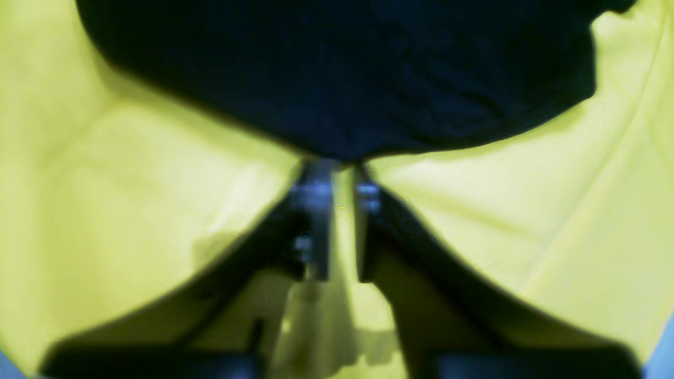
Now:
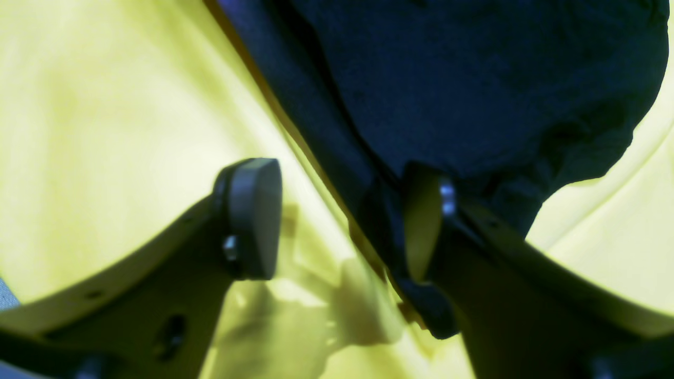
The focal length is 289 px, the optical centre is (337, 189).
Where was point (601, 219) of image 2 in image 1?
[594, 195]
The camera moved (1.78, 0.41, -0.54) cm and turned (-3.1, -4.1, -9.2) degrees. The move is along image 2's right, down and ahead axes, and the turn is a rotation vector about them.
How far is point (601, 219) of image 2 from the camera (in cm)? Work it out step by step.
In image 1: (594, 195)
Lens distortion: small
Corrected for the turn = (594, 195) rotated by (3.1, 4.1, 9.2) degrees = (629, 225)
Shift in x = 629 − 601 = 28 px
Pixels from centre = 629 − 337 = 292 px
Depth = (focal length × move right − pixels from centre × move ahead) ÷ shift = (289 × 1.78 − 292 × (-0.54)) ÷ 28 = (514.42 − (-157.68)) ÷ 28 = 672.1 ÷ 28 = 24.0 cm
